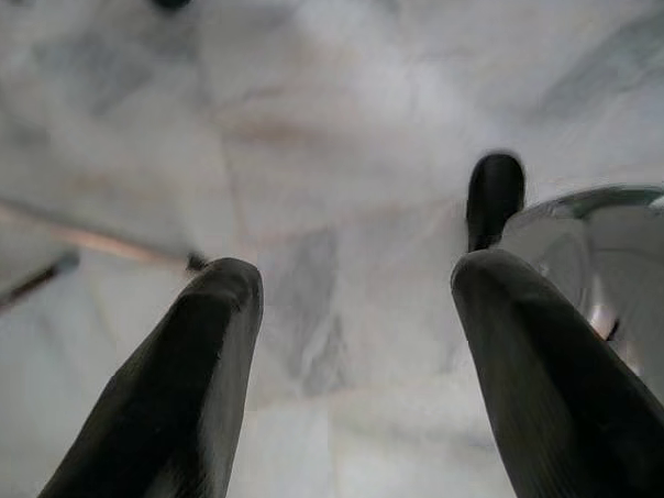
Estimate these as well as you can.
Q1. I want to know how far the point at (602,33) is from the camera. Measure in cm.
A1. Depth: 55.9 centimetres.

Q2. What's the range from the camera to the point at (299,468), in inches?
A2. 27.4 inches.

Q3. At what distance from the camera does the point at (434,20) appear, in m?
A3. Approximately 0.578 metres.

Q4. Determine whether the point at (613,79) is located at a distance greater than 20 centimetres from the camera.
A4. Yes

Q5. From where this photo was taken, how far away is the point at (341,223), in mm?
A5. Somewhere near 632 millimetres.

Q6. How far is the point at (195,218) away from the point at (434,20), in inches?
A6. About 16.8 inches.

